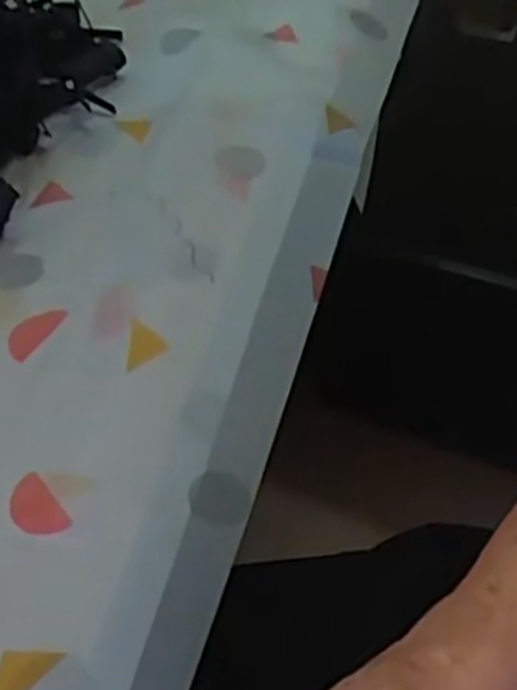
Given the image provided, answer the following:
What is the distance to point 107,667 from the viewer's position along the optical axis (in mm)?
356

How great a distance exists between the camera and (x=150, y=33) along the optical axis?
66.2cm

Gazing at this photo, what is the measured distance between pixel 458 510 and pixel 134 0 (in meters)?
0.65

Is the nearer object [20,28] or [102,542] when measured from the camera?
[102,542]

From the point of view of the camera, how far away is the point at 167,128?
59.0cm

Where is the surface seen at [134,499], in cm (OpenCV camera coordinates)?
(-5.6, 7.0, 40.6)

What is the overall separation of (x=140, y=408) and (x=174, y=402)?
1.7 centimetres

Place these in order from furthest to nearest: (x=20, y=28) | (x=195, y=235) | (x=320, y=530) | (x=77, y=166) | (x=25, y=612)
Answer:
(x=320, y=530)
(x=20, y=28)
(x=77, y=166)
(x=195, y=235)
(x=25, y=612)

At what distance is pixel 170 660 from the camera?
36.1cm

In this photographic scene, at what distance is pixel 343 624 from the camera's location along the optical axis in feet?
1.64

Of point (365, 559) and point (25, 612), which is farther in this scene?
point (365, 559)

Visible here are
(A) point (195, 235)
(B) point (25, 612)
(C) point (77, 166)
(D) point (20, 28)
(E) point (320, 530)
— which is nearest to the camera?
(B) point (25, 612)

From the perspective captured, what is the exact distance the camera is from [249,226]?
0.52 m

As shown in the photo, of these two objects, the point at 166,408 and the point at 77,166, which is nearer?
the point at 166,408

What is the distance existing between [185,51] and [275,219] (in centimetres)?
18.8

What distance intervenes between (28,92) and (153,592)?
1.230ft

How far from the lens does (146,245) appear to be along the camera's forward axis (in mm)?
506

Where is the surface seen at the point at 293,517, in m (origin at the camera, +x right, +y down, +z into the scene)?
(0.040, 0.198, 1.021)

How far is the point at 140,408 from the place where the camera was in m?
0.44

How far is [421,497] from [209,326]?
25.00 inches

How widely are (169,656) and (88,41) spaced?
1.536 feet

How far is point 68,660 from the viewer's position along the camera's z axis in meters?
0.36

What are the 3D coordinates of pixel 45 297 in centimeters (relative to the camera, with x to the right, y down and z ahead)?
(-11.7, -2.6, 50.2)
